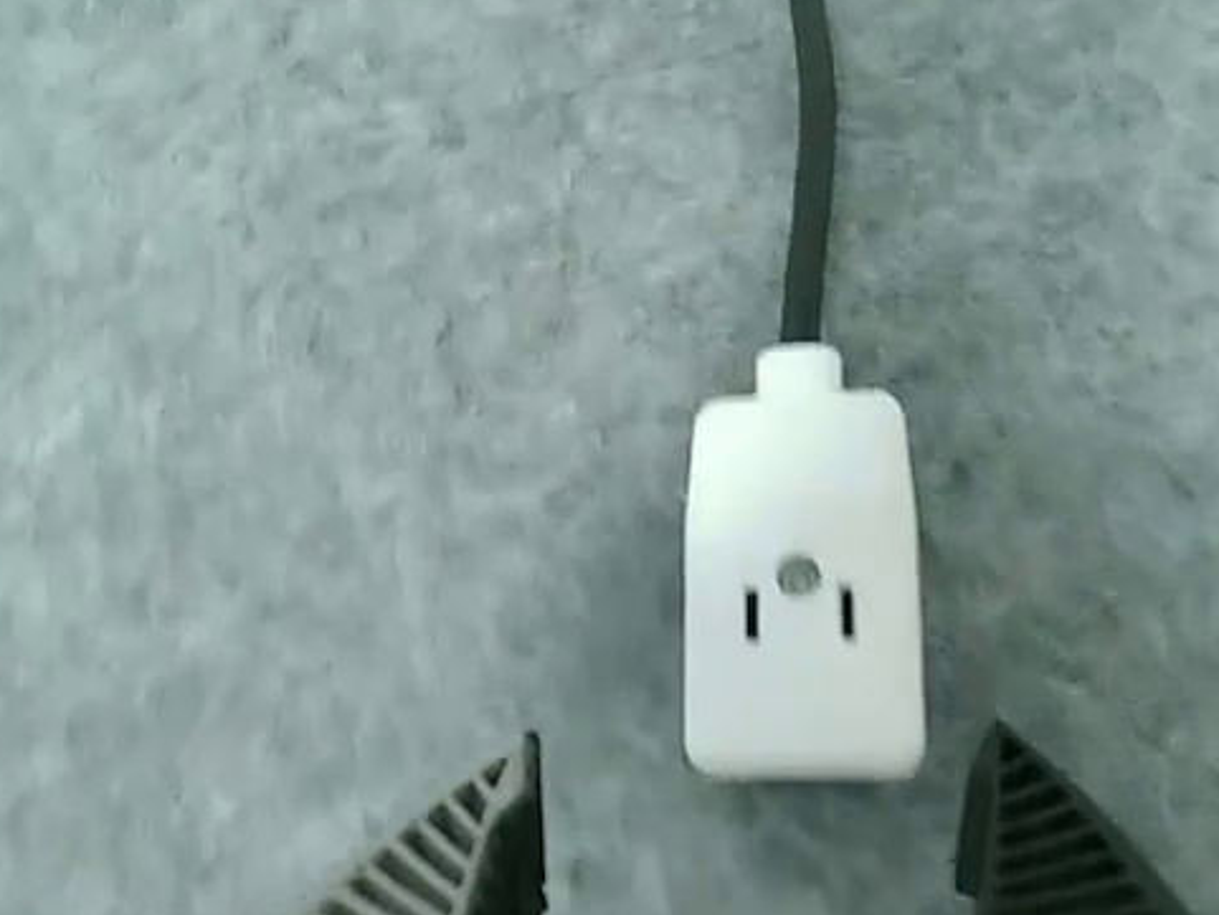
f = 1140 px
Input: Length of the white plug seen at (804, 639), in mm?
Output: Approximately 56 millimetres.
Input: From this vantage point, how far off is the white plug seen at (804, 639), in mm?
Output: Approximately 142 millimetres.
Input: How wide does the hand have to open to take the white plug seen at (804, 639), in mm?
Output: Approximately 29 millimetres.
